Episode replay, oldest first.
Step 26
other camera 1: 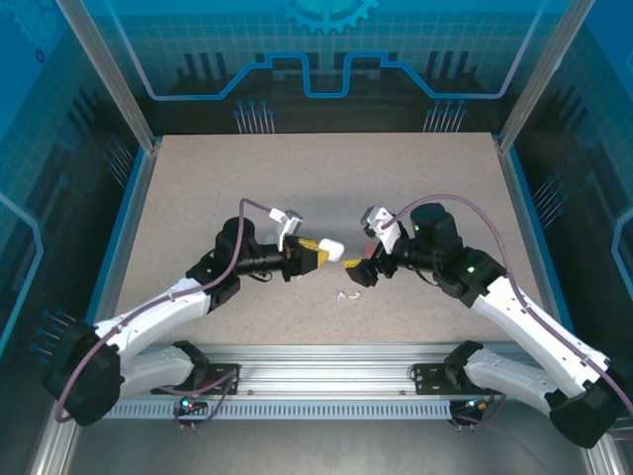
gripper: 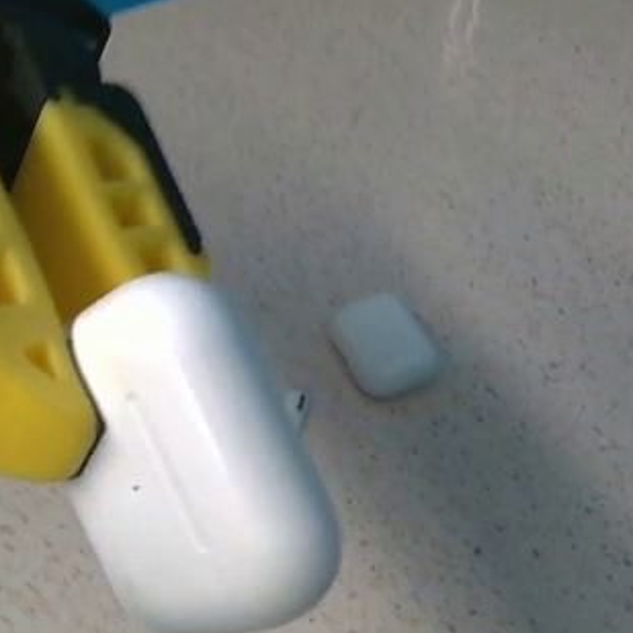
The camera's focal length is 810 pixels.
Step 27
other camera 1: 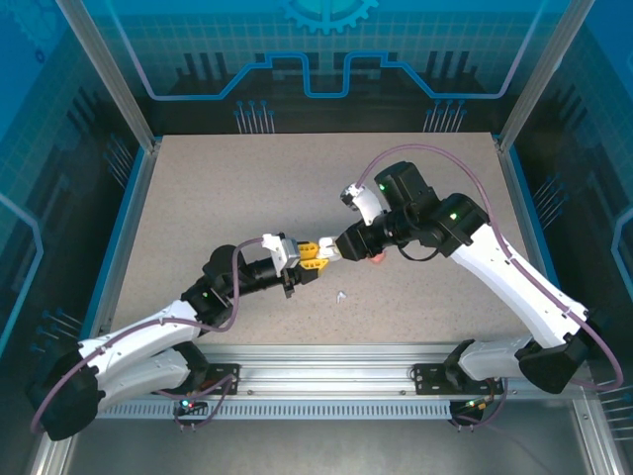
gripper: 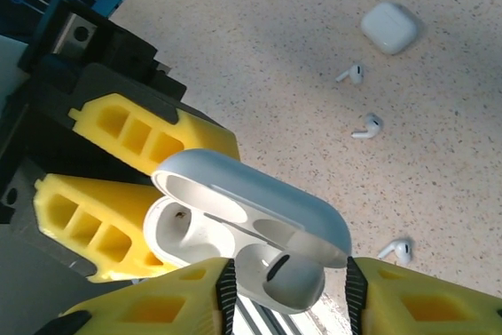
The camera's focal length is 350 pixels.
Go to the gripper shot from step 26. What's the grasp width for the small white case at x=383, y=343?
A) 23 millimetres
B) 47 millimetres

B

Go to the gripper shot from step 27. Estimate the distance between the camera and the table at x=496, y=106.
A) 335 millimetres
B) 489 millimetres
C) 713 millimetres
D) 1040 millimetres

A

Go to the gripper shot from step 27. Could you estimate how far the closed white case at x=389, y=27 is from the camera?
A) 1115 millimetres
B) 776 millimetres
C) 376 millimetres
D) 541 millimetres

C

